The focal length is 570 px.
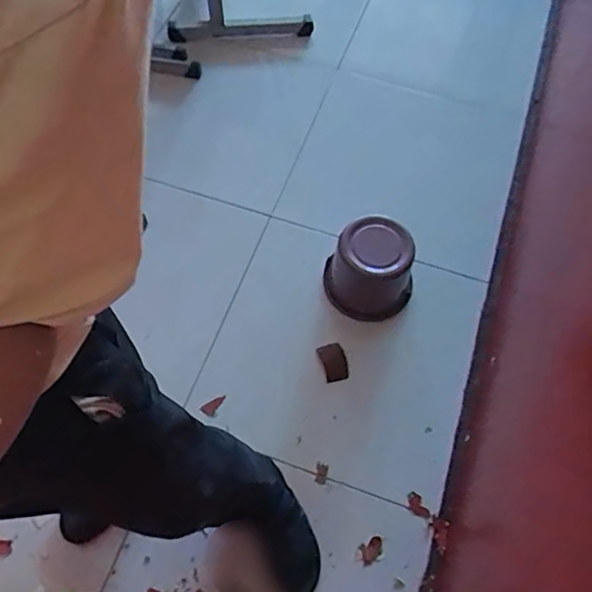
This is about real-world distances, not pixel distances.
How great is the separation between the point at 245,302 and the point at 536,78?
2.942ft

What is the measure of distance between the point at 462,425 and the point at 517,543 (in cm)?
27.3

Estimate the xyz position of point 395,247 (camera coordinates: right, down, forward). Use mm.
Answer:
(226, -111, 1293)

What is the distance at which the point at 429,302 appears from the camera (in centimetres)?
150.1

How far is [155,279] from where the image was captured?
1651 mm

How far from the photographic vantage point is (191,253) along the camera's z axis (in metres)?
1.65

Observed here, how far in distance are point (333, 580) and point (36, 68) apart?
1.20 meters

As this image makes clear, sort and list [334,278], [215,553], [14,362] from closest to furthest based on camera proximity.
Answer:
[14,362] < [215,553] < [334,278]

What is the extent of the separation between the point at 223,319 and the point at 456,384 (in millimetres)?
638

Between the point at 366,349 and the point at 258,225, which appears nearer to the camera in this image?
the point at 366,349

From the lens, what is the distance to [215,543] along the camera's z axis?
1150 mm

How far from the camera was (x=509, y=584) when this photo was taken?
1152mm

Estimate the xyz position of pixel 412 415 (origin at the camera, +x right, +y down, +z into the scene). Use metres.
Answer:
(0.276, 0.282, 1.350)

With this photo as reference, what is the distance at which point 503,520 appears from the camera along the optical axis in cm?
122.9

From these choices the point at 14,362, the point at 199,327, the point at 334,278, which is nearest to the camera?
the point at 14,362

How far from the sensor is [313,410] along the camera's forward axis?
133.9 centimetres

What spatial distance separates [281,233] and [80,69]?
54.14 inches

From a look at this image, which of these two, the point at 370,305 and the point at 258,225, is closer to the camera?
the point at 370,305

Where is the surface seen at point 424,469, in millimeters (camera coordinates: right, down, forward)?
(287, 388, 1282)

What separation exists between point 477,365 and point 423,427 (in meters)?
0.21

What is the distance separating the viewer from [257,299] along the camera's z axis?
1549 millimetres

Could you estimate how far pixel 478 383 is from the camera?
139.0 centimetres

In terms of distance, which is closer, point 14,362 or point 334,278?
point 14,362
